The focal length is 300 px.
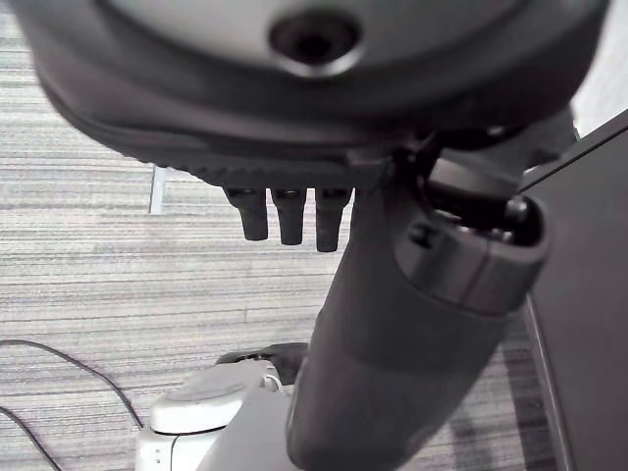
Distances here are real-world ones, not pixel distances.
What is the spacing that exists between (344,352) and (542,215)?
2.80 inches

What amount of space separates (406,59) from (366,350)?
0.082 meters

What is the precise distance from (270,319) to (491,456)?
0.545m

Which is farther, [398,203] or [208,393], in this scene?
[208,393]

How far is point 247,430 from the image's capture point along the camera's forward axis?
8.03 inches

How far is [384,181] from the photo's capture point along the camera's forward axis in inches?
3.11

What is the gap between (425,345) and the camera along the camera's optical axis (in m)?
0.088

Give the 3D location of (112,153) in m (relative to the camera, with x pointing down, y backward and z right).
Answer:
(-0.207, -0.670, -0.458)

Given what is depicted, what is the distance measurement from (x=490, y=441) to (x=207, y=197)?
81.0cm

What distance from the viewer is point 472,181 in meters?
0.070

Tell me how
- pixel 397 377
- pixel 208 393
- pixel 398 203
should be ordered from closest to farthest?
pixel 398 203 < pixel 397 377 < pixel 208 393

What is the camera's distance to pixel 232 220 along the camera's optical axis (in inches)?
26.39

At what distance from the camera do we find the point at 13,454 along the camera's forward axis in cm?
49.2

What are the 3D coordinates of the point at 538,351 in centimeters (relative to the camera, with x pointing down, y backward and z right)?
(14.7, -41.0, 30.8)

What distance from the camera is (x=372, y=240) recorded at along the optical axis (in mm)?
85

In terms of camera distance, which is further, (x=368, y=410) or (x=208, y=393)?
(x=208, y=393)

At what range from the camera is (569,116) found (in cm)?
6.4

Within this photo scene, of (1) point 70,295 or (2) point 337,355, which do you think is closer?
(2) point 337,355

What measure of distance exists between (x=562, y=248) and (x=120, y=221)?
76.9cm

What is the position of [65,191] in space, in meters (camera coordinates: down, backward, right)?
(-0.114, -0.629, -0.531)

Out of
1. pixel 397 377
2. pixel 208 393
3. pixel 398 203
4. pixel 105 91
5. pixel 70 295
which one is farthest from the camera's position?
pixel 70 295

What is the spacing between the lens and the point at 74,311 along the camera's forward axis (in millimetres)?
567

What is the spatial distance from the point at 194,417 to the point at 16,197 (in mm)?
677
